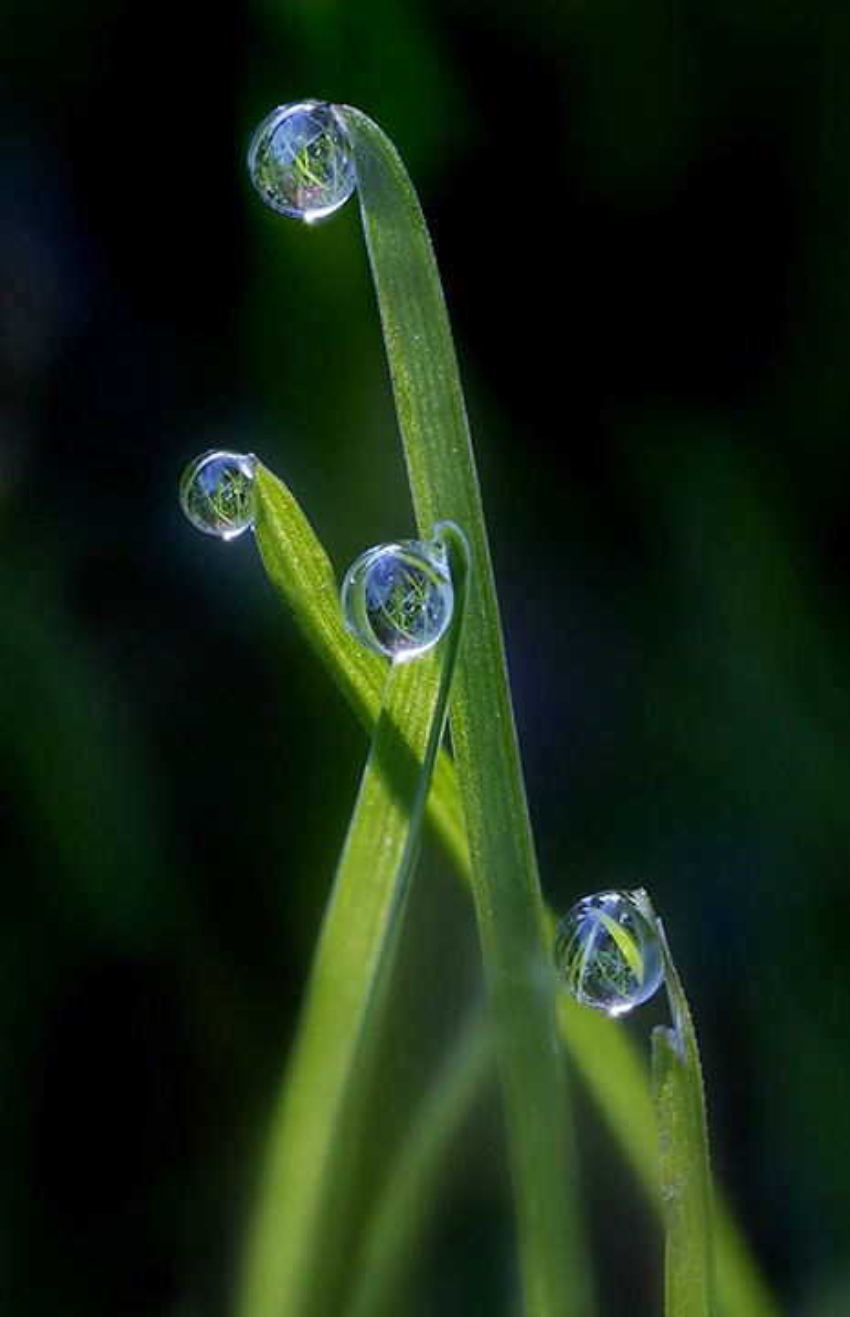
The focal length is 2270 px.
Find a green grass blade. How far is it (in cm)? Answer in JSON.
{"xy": [684, 1153], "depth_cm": 4.1}
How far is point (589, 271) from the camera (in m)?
0.062
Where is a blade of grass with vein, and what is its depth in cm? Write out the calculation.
Pixel: (576, 1023)
Edge pixels: (255, 496), (752, 1316)
Span in pixels = sqrt((752 - 255)^2 + (1316 - 496)^2) = 959 px
True span: about 2.0 cm
Depth = focal length * true span / span in pixels = 2270 * 2.0 / 959 = 4.7 cm
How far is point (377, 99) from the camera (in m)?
0.060
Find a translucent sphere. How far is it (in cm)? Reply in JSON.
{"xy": [399, 597], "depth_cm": 4.1}
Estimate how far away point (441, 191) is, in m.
0.062
